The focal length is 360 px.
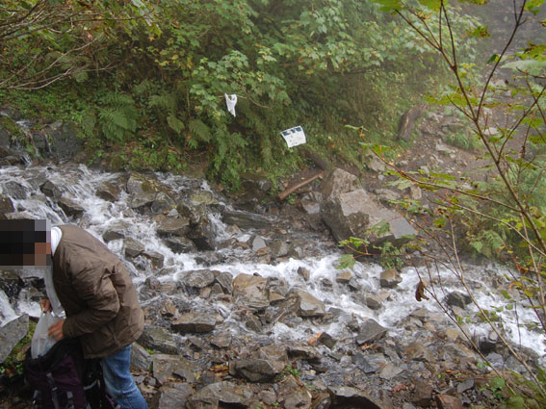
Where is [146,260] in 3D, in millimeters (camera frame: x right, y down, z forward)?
(-2124, 939, 6023)

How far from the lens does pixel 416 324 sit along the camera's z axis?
5.85 meters

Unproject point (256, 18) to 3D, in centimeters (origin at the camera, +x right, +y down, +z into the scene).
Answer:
(-38, -427, 830)

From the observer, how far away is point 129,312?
8.42 ft

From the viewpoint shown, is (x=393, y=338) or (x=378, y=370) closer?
(x=378, y=370)

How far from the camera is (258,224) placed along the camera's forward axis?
7904mm

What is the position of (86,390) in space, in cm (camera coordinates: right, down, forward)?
(-140, 139, 267)

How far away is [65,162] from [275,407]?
241 inches

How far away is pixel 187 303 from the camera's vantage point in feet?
17.4

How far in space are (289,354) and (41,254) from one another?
10.7 ft

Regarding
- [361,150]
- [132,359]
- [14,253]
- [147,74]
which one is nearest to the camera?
[14,253]

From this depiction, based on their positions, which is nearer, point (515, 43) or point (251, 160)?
point (251, 160)

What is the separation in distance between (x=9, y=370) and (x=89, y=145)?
515 cm

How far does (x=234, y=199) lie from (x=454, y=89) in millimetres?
6375

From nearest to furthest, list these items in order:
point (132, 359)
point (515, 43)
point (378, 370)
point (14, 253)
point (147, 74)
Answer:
1. point (14, 253)
2. point (132, 359)
3. point (378, 370)
4. point (147, 74)
5. point (515, 43)

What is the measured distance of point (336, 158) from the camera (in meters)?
9.78

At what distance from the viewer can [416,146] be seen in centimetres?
1141

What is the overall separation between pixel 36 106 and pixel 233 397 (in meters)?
6.93

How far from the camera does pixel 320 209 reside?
834 centimetres

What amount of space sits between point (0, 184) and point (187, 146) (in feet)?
11.7

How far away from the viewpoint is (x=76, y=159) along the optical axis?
7135 mm

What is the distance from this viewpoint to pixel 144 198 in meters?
6.95

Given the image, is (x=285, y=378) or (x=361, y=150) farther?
(x=361, y=150)
